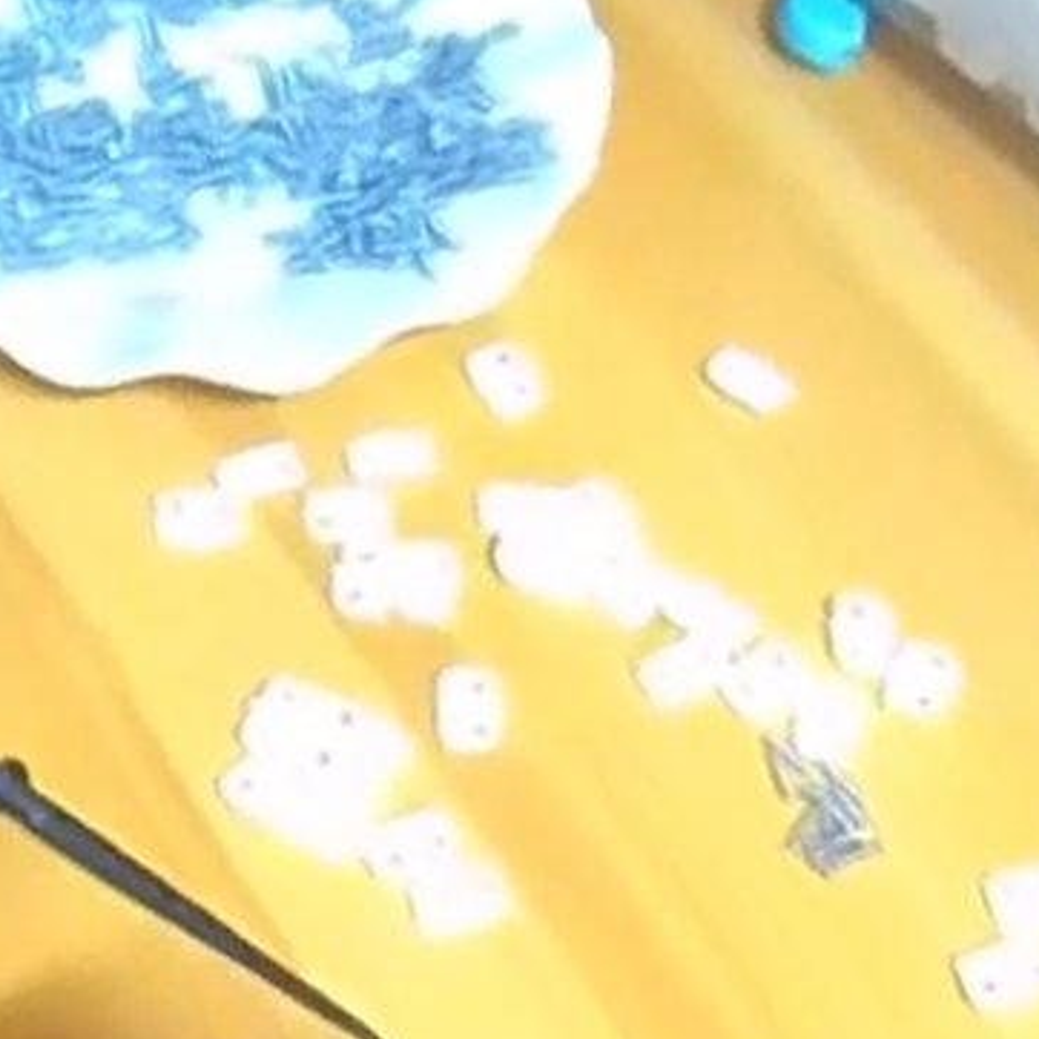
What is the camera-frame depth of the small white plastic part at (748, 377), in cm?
48.0
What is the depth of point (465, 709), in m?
0.436
